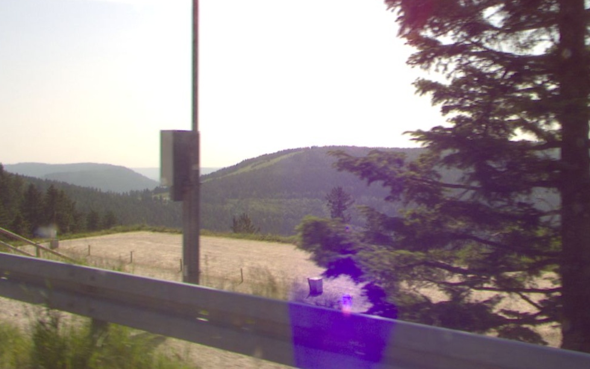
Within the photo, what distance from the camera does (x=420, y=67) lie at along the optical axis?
893cm

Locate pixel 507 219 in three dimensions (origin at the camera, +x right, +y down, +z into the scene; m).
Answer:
(2.81, 0.45, 7.70)

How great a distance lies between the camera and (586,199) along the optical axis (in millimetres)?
6373

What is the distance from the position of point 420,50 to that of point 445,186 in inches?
99.9

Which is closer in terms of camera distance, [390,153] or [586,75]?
[586,75]

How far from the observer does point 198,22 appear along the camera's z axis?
6.58 m

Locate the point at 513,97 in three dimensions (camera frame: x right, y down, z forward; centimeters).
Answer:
(249, -95, 655)

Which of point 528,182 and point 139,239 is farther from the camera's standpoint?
point 139,239

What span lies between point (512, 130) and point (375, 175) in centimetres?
335

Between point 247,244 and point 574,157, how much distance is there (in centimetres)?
6030

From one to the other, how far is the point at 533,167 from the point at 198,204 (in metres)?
3.81

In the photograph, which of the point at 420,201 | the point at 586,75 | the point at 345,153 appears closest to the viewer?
the point at 586,75

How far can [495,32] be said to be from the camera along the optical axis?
7.84m

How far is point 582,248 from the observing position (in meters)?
6.47

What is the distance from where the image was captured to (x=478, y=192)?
6.94 m

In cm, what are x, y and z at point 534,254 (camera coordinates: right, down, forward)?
(309, 87, 747)

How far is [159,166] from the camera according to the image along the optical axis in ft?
21.5

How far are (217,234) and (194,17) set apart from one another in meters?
68.3

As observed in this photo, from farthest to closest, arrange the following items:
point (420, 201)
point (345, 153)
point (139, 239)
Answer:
1. point (139, 239)
2. point (420, 201)
3. point (345, 153)

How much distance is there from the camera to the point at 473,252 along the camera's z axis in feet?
32.8

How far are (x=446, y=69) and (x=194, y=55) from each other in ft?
13.5

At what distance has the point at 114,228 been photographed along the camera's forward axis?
81872mm

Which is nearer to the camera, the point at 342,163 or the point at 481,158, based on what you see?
the point at 481,158
